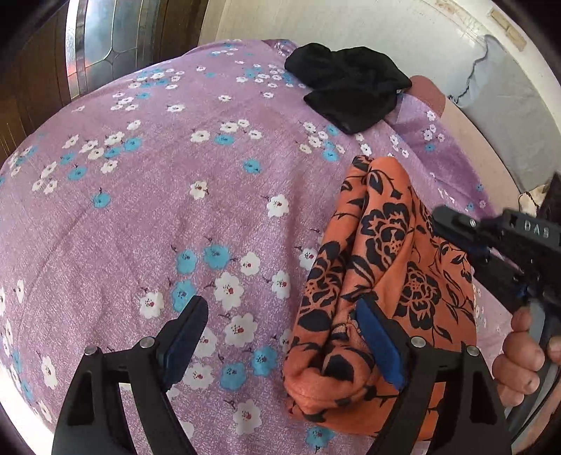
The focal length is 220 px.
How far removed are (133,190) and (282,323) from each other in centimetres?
17.3

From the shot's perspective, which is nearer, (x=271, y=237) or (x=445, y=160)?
(x=271, y=237)

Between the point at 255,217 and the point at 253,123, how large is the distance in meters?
0.157

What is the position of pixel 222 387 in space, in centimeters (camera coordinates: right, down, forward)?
(-3.8, 9.7, 11.5)

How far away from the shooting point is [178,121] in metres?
0.223

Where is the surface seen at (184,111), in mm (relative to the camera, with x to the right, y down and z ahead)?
(-131, -178, 236)

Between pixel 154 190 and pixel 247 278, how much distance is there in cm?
11.6

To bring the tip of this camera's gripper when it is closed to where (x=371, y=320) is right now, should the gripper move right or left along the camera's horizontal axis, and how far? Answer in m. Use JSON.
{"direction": "right", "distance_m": 0.045}

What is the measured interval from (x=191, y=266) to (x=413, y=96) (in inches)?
23.00

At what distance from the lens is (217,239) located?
0.554 feet

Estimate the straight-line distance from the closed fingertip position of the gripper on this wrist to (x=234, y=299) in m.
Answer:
0.039

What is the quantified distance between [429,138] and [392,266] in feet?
1.475

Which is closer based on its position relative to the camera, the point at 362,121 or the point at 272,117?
the point at 272,117

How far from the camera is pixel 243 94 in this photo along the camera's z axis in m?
0.296

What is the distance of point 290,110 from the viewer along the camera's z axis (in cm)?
30.8

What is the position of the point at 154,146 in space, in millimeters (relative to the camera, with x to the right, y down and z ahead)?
(-138, -103, 191)

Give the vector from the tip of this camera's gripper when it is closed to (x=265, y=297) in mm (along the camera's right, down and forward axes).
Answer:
(-10, 8, 28)

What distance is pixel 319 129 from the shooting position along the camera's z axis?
1.014ft

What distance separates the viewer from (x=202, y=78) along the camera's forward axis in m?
0.292

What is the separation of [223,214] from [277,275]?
0.070 metres

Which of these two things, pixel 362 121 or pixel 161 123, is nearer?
pixel 161 123

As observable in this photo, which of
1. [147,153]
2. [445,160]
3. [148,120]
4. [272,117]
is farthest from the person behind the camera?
[445,160]

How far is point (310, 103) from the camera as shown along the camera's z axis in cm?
33.0

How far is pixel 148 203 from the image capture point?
161mm

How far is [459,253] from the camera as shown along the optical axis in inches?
7.84

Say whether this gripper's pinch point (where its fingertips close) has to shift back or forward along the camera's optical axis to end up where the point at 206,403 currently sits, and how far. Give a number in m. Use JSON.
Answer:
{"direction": "back", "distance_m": 0.025}

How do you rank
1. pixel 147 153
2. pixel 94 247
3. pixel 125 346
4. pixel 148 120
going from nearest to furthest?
pixel 125 346
pixel 94 247
pixel 147 153
pixel 148 120
